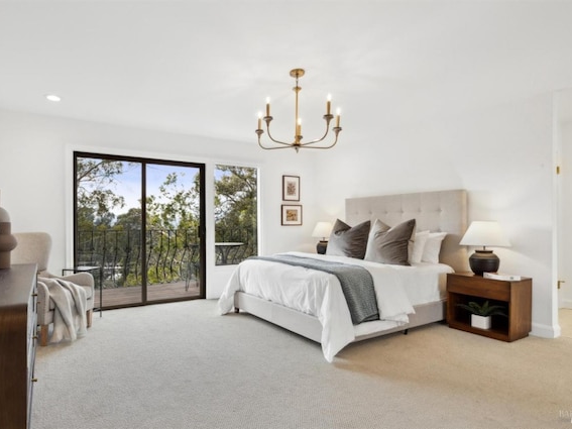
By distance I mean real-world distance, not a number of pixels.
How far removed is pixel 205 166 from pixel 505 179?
3857 millimetres

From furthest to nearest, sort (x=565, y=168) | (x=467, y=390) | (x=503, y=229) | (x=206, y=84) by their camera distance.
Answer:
(x=565, y=168) > (x=503, y=229) > (x=206, y=84) > (x=467, y=390)

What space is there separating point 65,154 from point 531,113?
522 cm

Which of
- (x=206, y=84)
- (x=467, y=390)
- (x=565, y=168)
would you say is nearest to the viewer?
(x=467, y=390)

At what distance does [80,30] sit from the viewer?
2392 mm

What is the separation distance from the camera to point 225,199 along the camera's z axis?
18.9 ft

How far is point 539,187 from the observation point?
12.6 ft

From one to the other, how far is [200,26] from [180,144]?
306 cm

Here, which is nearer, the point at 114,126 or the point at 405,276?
the point at 405,276

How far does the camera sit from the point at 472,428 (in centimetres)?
208

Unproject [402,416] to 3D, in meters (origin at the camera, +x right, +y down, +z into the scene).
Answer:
(0.68, 1.18, 2.20)

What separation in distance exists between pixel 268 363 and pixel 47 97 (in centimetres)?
335

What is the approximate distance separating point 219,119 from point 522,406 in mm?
3935

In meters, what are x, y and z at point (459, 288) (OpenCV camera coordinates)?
(1.82, 0.77, 3.96)

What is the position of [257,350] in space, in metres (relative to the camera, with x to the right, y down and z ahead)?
(-0.25, 1.20, 3.26)

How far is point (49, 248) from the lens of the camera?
12.7 feet

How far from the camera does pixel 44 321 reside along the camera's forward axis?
10.7ft

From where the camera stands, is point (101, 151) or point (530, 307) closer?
point (530, 307)

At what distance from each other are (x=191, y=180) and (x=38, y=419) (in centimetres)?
377

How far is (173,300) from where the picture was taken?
5.18 meters

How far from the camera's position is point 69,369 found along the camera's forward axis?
2.78 metres

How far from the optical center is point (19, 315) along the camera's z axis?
46.4 inches

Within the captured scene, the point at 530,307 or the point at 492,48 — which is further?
the point at 530,307
